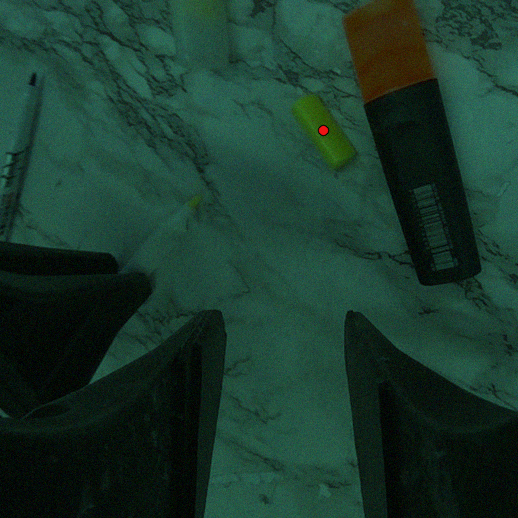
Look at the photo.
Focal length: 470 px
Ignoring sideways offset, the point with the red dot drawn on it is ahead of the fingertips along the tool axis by 3.1 in.
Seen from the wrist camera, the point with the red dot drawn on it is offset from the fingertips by 0.6 in right.
